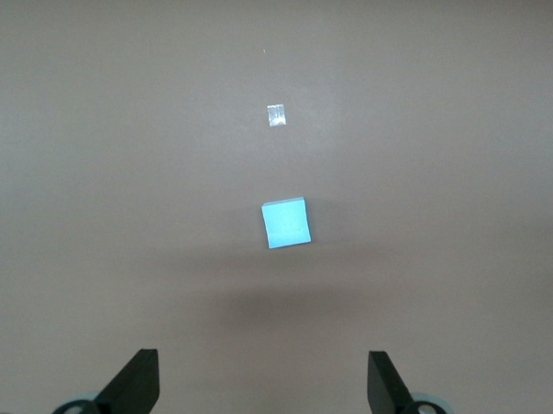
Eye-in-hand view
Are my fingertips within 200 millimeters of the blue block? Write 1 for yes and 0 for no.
0
